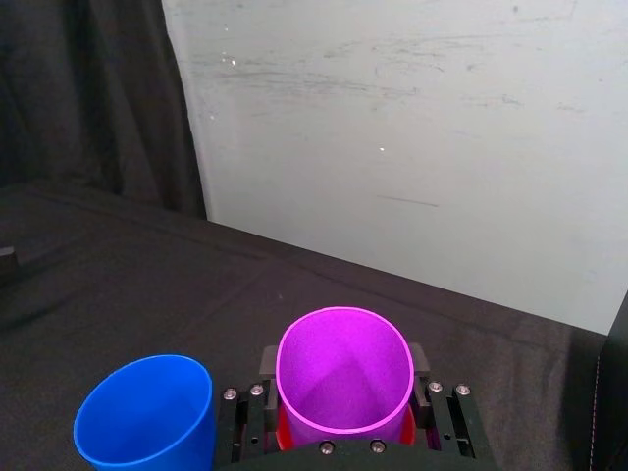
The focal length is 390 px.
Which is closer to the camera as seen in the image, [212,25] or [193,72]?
[212,25]

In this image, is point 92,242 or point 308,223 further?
point 308,223

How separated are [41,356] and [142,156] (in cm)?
60.5

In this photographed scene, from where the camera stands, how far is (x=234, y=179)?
35.35 inches

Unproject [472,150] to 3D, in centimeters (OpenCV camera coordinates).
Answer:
(24.1, -14.2, 60.0)

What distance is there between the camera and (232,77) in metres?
0.77

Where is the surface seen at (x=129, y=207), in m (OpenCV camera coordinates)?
(-0.297, -0.054, 0.606)

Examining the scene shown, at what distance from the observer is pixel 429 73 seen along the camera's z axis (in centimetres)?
58.3

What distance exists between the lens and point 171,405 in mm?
230

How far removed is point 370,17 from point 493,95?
0.729ft

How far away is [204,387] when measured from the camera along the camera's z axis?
20.9 centimetres

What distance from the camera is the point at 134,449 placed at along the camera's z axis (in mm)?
214

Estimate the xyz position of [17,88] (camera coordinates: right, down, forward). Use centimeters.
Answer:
(-51.9, -26.5, 66.2)

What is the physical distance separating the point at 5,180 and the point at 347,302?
701 millimetres

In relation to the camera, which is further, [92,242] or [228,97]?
[228,97]

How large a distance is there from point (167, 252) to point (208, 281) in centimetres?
9.3

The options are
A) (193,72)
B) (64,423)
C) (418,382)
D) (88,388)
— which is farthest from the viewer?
(193,72)

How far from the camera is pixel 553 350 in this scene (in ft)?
1.03

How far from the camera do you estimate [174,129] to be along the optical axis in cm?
84.0

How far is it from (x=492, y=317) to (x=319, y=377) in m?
0.23

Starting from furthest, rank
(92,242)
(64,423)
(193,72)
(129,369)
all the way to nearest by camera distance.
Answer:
(193,72), (92,242), (64,423), (129,369)

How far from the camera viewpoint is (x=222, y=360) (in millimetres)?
321

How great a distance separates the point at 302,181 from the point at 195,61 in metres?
0.34
